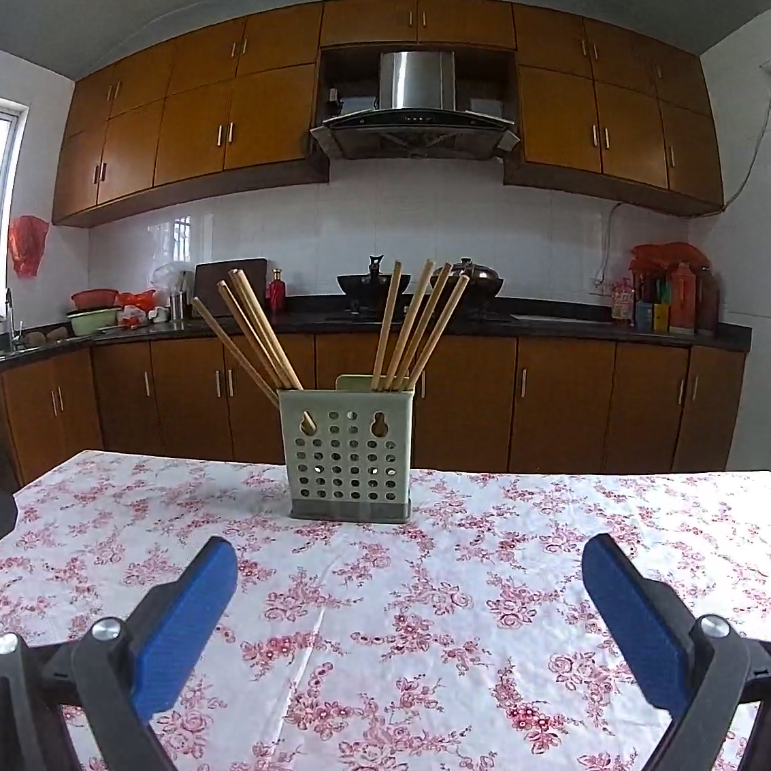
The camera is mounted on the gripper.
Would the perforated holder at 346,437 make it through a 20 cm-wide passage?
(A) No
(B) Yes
(B) Yes
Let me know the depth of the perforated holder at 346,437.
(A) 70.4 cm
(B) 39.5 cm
(B) 39.5 cm
